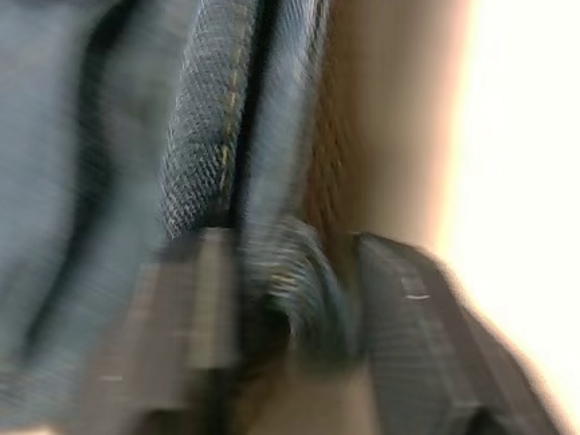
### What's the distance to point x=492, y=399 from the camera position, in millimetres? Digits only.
61

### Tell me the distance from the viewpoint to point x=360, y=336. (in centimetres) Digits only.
8.5

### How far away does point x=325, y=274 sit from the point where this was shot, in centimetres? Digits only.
8.5

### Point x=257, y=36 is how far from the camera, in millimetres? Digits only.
106

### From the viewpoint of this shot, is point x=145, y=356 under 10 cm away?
Yep.

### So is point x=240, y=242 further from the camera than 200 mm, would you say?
Nope.

